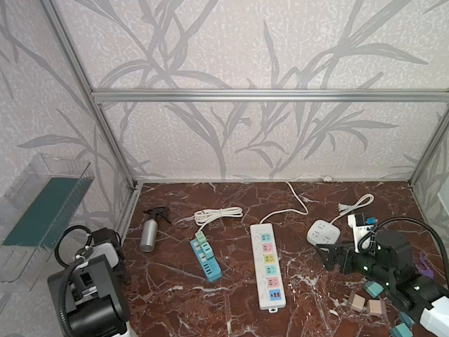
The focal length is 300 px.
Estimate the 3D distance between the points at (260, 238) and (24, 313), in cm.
67.4
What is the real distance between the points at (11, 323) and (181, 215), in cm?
58.0
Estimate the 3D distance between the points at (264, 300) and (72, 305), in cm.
53.2
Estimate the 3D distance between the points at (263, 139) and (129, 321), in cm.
81.3
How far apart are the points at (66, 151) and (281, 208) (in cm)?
73.7
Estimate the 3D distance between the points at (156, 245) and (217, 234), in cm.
21.5
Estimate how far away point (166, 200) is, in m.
1.20
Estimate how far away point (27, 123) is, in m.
0.73
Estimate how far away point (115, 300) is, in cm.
49.7
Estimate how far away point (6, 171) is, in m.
0.68
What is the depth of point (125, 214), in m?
1.20
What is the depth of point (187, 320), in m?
0.88
